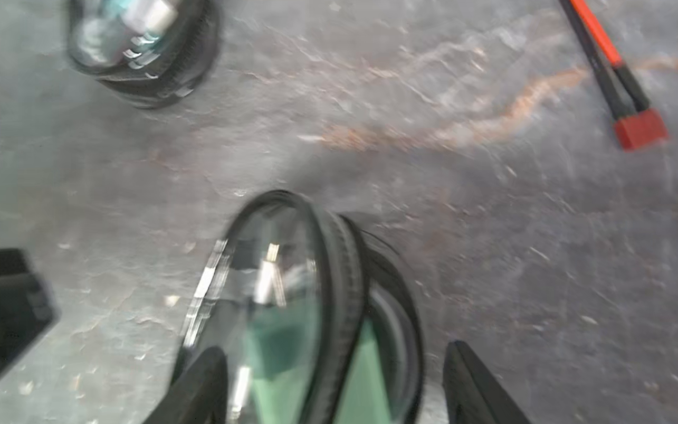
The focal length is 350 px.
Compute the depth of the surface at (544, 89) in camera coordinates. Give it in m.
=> 0.144 metres.
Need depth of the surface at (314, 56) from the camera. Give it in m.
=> 0.171 metres.
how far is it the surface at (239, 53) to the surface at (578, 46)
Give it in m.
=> 0.158 metres.
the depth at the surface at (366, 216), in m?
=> 0.157 metres.
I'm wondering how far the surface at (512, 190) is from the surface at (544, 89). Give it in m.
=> 0.042 metres.
